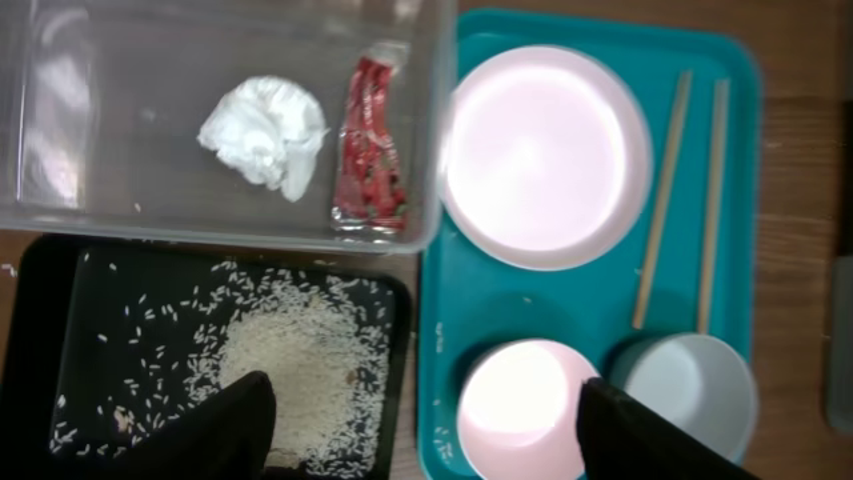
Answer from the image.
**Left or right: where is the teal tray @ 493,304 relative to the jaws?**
Right.

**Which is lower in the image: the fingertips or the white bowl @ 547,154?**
The fingertips.

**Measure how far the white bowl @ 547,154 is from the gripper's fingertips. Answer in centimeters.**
~31.4 cm.

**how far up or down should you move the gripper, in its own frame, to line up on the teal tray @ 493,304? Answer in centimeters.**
13.9 cm down.

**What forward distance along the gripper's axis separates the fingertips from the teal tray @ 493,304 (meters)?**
~0.238 m.

